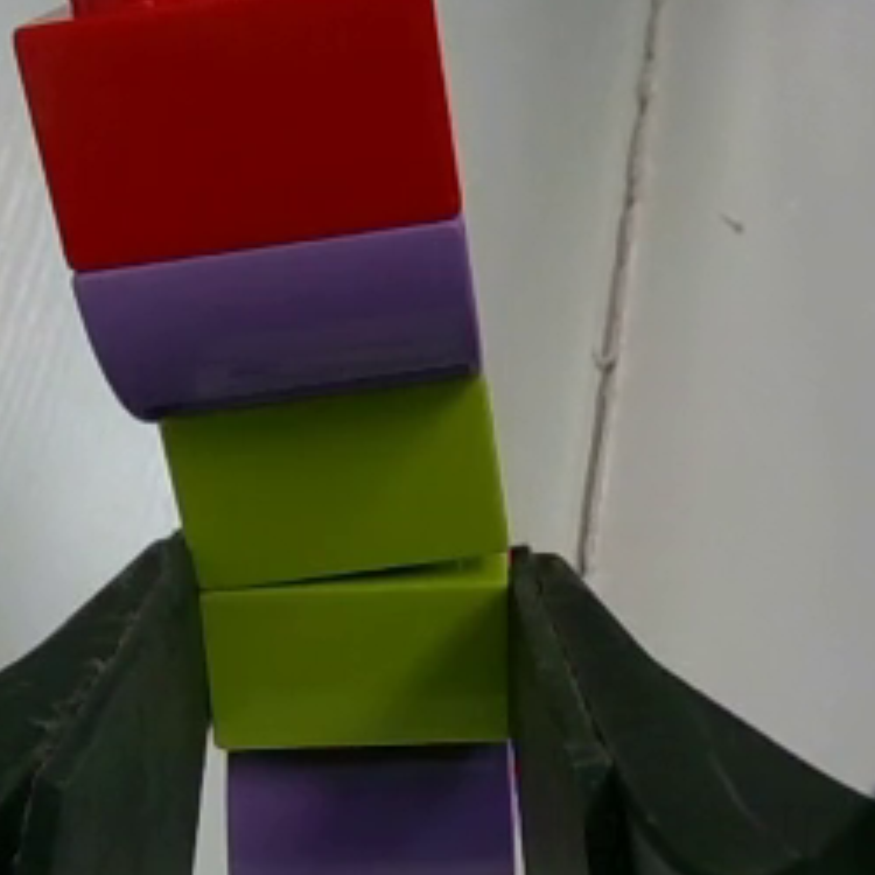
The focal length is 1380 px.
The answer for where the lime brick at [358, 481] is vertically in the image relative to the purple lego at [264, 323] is down.
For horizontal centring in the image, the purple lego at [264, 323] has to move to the right.
